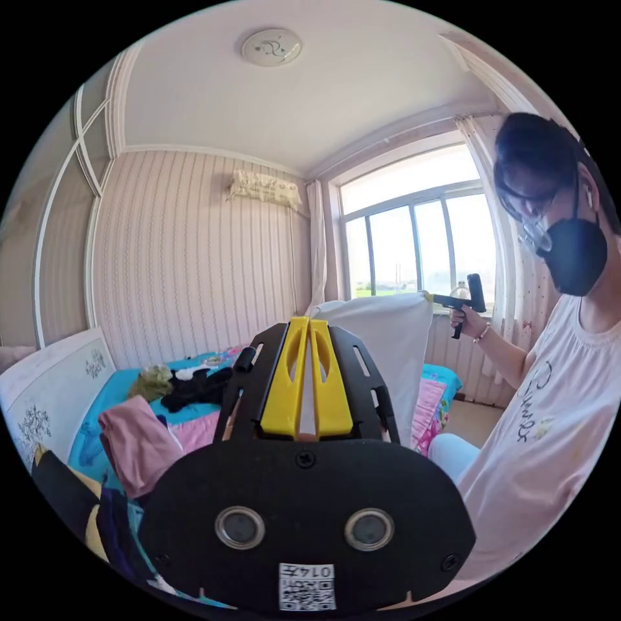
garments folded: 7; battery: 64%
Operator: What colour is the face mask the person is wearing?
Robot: The face mask is black.
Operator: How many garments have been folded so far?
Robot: 7 garments
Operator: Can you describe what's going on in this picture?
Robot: In a bright bedroom, a person in a black face mask uses a hand-held gripper on a white cloth, with a black and yellow gripper in the foreground and a bed strewn with clothes behind it.
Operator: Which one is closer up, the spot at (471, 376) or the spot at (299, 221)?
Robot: The spot at (471, 376), by the look of it.
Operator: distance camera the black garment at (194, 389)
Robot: It's roughly 109 centimeters from the lens.
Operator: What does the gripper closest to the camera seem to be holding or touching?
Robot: It seems to be holding or touching a white cloth at the tips of its yellow jaws.
